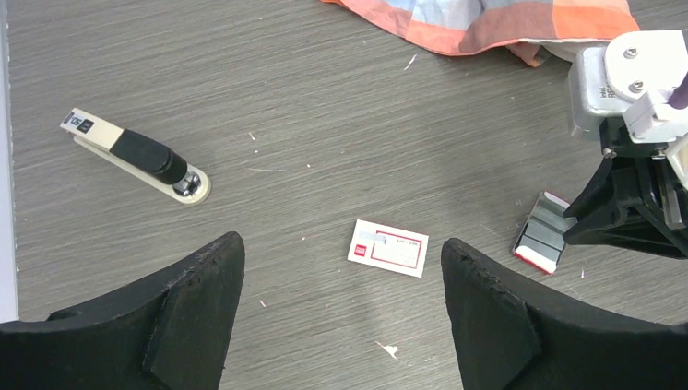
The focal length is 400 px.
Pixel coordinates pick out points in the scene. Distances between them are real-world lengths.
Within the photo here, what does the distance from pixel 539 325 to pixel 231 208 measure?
346 mm

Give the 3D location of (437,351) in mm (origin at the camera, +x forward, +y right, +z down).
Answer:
(348, 82, 138)

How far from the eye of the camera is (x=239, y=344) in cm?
35.3

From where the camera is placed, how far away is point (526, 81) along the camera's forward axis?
41.8 cm

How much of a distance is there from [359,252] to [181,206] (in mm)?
179

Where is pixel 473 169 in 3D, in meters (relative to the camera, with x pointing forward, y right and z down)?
(0.393, 0.128, -0.026)

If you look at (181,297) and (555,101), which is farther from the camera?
(555,101)

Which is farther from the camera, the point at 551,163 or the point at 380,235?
the point at 551,163

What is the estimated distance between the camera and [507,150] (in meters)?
0.398

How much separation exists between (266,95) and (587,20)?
31.5cm

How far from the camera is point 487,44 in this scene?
368 mm

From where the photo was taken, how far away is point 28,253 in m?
0.378

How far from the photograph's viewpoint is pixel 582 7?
1.182 ft

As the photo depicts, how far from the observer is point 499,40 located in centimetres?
36.0

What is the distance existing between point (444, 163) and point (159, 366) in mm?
350

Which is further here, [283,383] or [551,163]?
[551,163]

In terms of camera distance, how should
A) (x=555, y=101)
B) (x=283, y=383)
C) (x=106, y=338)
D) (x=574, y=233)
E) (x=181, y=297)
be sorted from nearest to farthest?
(x=106, y=338), (x=181, y=297), (x=574, y=233), (x=283, y=383), (x=555, y=101)

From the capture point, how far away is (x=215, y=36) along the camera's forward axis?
0.440 m

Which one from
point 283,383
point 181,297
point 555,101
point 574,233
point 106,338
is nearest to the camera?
point 106,338

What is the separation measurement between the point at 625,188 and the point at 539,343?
18.4 centimetres

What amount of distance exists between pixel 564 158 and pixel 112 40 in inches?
19.62

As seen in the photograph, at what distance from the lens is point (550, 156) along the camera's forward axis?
39.5 centimetres

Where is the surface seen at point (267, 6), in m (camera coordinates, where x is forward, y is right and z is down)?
(0.449, -0.086, -0.212)
